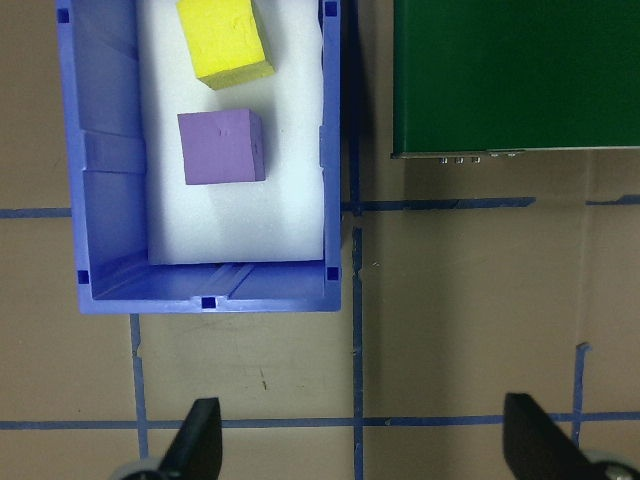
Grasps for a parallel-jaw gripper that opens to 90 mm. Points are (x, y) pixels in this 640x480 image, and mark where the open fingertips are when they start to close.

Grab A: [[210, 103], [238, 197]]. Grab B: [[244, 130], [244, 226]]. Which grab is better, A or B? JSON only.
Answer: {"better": "A", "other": "finger_hits_object"}

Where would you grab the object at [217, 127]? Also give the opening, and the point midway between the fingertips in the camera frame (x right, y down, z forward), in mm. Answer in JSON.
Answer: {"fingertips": [[180, 153], [270, 147]], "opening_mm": 81, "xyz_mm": [-88, -80, 413]}

